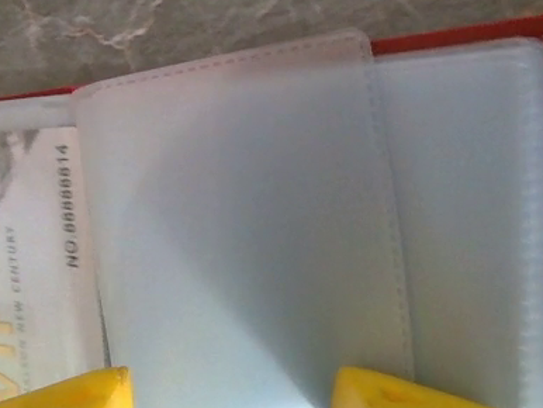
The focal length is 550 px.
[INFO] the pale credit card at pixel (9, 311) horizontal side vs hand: Left
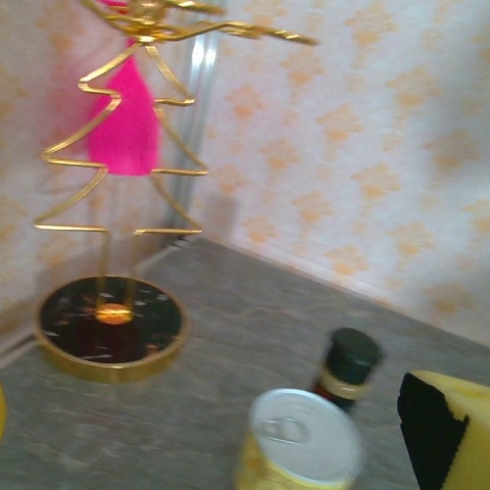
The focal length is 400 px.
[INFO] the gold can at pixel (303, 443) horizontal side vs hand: Right
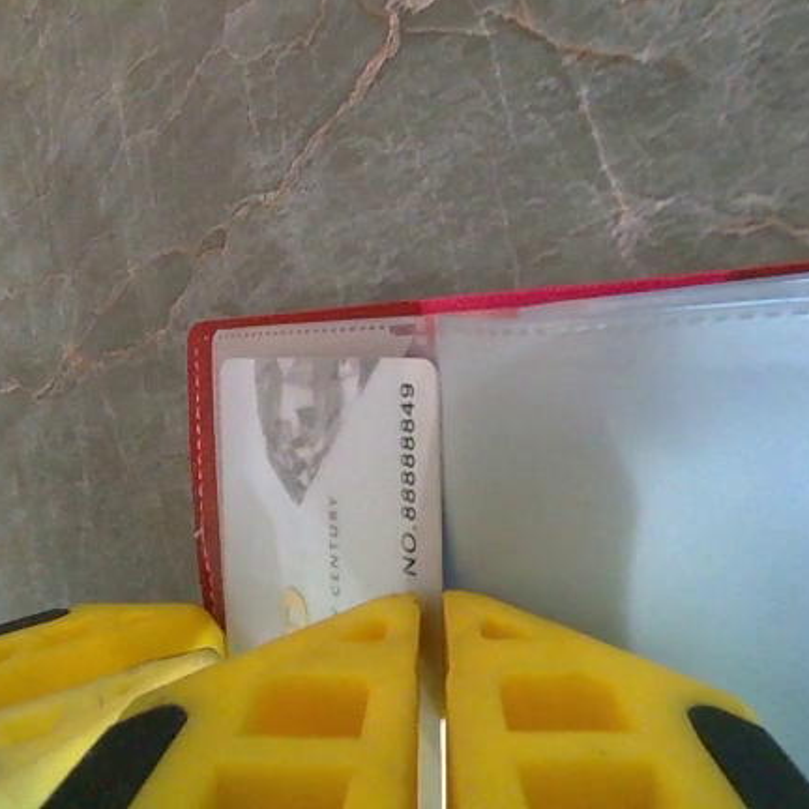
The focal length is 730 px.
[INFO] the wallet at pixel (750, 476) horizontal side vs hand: Right
